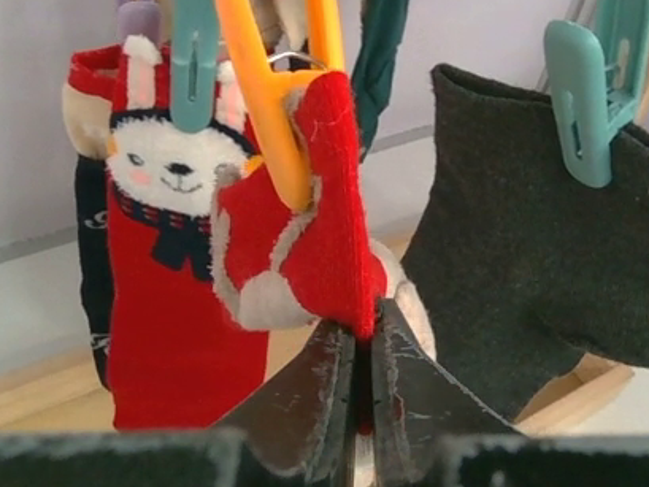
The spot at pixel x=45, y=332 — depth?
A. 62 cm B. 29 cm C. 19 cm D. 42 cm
A
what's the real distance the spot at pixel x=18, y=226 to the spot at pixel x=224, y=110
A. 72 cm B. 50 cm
B
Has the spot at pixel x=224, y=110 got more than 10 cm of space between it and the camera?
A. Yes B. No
A
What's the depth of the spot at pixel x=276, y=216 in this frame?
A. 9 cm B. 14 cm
B
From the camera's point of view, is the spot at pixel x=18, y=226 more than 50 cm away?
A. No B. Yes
B
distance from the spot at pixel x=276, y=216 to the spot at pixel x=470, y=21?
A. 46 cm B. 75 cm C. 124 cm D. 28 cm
B
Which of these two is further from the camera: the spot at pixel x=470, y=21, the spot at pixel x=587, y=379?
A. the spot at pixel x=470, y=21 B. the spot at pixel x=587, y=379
A
